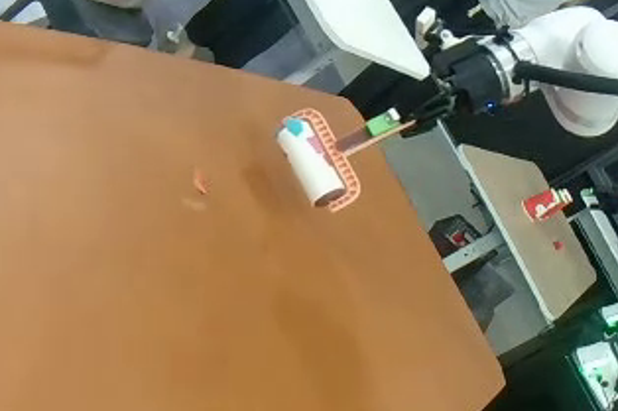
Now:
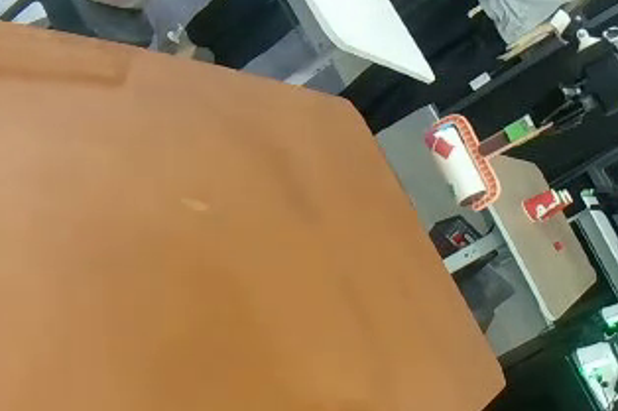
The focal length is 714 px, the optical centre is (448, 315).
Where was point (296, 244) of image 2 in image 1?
[295, 244]
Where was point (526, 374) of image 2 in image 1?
[525, 374]
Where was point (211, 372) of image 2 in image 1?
[211, 372]
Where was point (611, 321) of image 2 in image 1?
[610, 320]
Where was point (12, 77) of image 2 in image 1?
[11, 76]
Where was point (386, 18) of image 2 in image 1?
[386, 17]
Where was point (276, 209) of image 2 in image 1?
[275, 208]
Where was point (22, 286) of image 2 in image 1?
[21, 285]
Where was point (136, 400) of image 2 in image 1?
[136, 399]
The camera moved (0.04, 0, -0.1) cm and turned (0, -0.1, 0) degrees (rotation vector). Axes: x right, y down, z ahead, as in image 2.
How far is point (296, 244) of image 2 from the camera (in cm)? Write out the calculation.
Same point in image 1: (295, 244)
Lens distortion: small
Corrected for the turn = (295, 244) rotated by (0, 0.1, 0) degrees = (296, 244)
Disparity in x = 296 − 296 = 0 px, too small to triangulate
Estimated depth ≈ 80.7 cm
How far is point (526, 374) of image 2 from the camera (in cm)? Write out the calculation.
Same point in image 1: (525, 374)
Lens distortion: small
Corrected for the turn = (525, 374) rotated by (0, 0.1, 0) degrees = (526, 374)
Disparity in x = 526 − 526 = 0 px, too small to triangulate
Estimated depth ≈ 231.5 cm
